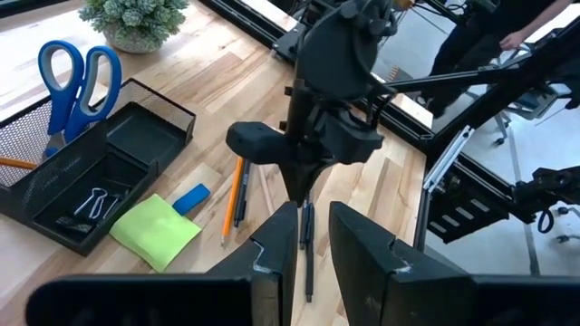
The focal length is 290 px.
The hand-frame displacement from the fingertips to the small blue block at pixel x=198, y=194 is 136 mm to the left, 114 mm down and 257 mm forward.
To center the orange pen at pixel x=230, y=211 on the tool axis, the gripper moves 94 mm to the left and 139 mm down.
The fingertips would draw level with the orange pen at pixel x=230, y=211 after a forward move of 256 mm.
